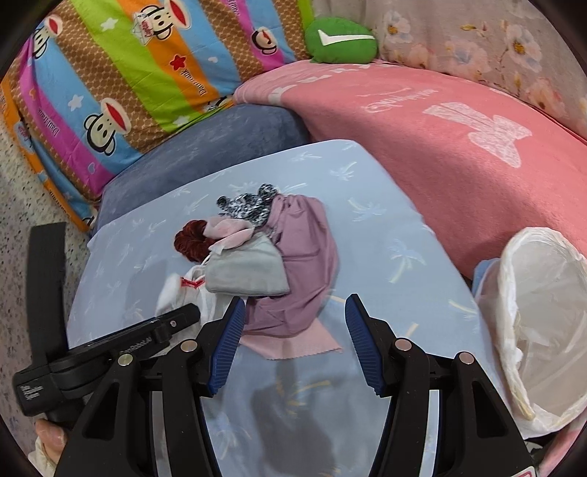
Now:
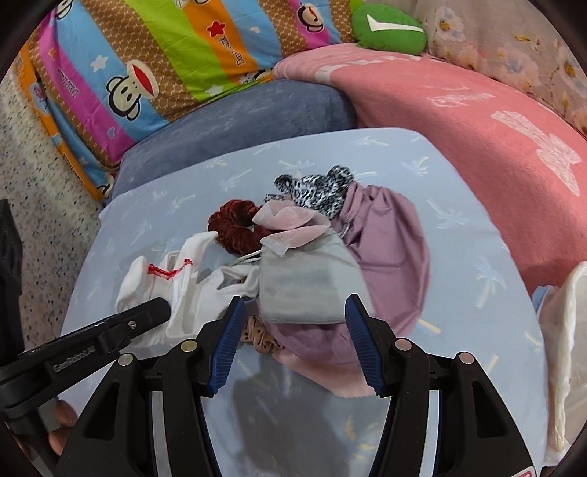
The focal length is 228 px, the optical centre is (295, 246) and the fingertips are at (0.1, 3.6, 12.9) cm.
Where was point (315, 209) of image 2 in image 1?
[245, 219]
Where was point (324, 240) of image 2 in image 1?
[255, 241]
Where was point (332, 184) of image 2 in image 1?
[257, 199]
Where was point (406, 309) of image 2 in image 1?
[317, 287]
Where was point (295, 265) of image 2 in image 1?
[231, 262]
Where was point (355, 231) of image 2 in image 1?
[277, 232]
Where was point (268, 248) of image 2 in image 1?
[213, 252]
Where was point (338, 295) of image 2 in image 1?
[265, 281]
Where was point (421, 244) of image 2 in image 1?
[325, 233]
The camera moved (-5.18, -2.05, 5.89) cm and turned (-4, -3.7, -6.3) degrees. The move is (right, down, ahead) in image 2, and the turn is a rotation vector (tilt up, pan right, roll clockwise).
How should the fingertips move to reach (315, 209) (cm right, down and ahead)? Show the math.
Match in image 1: (245, 219)
Lens distortion: small
Without the rotation = (245, 219) rotated by (4, 3.7, 6.3) degrees = (264, 199)
Disparity in x = 264 - 315 = -51 px
Pixels from centre = 264 - 295 = -31 px
Depth = (focal length * move right - pixels from centre * move ahead) / disparity = (228 * (-5.18) - (-31) * 5.89) / (-51) = (-1181.04 - (-182.59)) / (-51) = -998.45 / (-51) = 19.6 cm
Right of the camera ≈ 1.8 cm
Down from the camera ≈ -3.3 cm
Offset = (right, down, depth) - fingertips = (1.8, -3.3, 19.6) - (0.1, 3.6, 12.9) = (1.7, -6.9, 6.7) cm
Between the fingers? no
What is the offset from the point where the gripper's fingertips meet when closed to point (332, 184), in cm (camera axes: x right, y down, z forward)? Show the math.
Match in image 1: (257, 199)
Lens distortion: small
Without the rotation = (257, 199) rotated by (4, 3.7, 6.3) degrees = (278, 179)
Disparity in x = 278 - 332 = -54 px
Pixels from centre = 278 - 295 = -17 px
Depth = (focal length * move right - pixels from centre * move ahead) / disparity = (228 * (-5.18) - (-17) * 5.89) / (-54) = (-1181.04 - (-100.13)) / (-54) = -1080.91 / (-54) = 20.0 cm
Right of the camera ≈ 3.4 cm
Down from the camera ≈ -5.7 cm
Offset = (right, down, depth) - fingertips = (3.4, -5.7, 20.0) - (0.1, 3.6, 12.9) = (3.3, -9.3, 7.1) cm
Between the fingers? no
